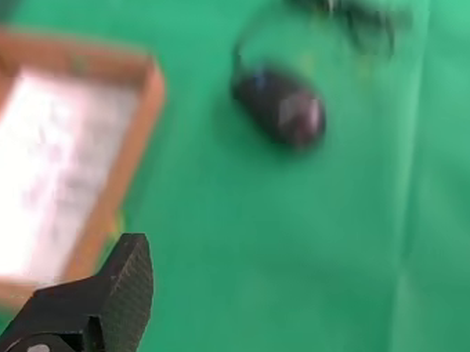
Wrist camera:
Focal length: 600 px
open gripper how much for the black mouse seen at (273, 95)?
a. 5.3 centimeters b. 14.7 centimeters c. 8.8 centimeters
a
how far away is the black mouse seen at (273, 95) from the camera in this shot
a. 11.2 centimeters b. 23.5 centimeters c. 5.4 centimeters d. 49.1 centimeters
d
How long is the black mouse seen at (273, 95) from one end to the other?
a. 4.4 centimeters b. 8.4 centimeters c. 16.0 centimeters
b
